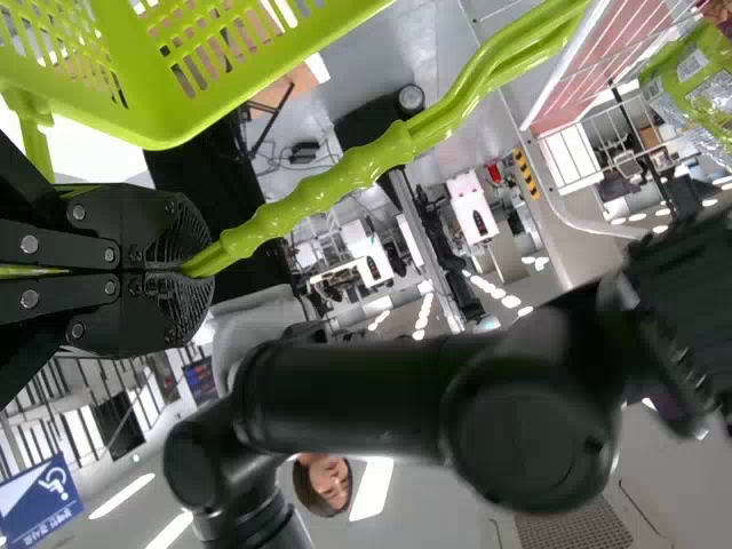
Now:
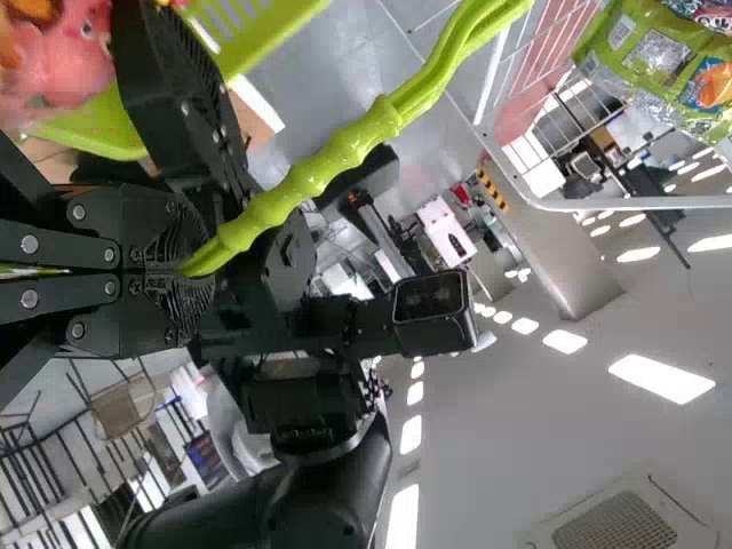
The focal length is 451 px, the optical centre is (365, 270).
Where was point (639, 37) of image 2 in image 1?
[709, 75]
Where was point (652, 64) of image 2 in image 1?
[716, 104]
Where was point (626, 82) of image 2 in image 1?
[685, 116]
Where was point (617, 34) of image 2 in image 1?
[686, 67]
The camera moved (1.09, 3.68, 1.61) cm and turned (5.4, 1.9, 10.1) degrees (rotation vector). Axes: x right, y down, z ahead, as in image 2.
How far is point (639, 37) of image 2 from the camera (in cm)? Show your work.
Same point in image 1: (709, 75)
Lens distortion: small
Without the rotation = (709, 75) rotated by (-5.4, -1.9, -10.1) degrees = (640, 75)
Parallax in y = 75 - 37 = 38 px
Pixels from centre = 75 - 270 = -195 px
Depth = (focal length · move down - pixels from centre · move ahead) / parallax = (451 · 3.68 - (-195) · 1.61) / 38 = (1659.68 - (-313.95)) / 38 = 1973.63 / 38 = 51.9 cm
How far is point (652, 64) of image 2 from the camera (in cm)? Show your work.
Same point in image 1: (716, 104)
Lens distortion: small
Without the rotation = (716, 104) rotated by (-5.4, -1.9, -10.1) degrees = (653, 100)
Parallax in y = 100 - 64 = 36 px
Pixels from centre = 100 - 270 = -170 px
Depth = (focal length · move down - pixels from centre · move ahead) / parallax = (451 · 3.68 - (-170) · 1.61) / 36 = (1659.68 - (-273.7)) / 36 = 1933.38 / 36 = 53.7 cm
